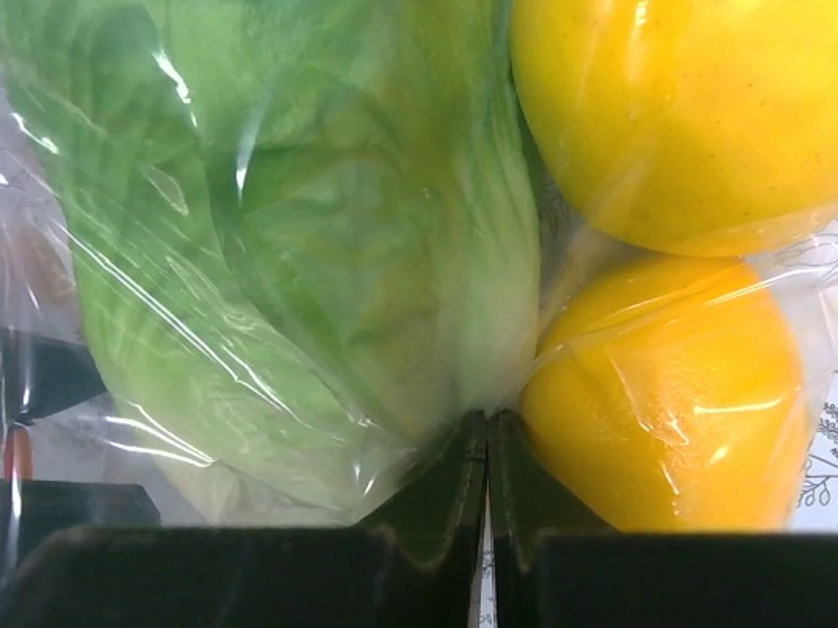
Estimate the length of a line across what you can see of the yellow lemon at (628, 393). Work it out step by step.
True size ≈ 5.9 cm
Endpoints: (523, 393), (801, 393)
Size in pixels = 801 − 523 = 278 px
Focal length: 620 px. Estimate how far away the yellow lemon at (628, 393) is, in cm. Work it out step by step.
Distance = focal length × true size / size in pixels = 620 × 5.9 / 278 = 13.2 cm
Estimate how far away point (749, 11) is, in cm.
10.6
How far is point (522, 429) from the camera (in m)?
0.135
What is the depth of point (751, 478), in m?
0.125
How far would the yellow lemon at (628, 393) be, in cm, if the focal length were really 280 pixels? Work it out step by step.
Distance = focal length × true size / size in pixels = 280 × 5.9 / 278 = 5.9 cm
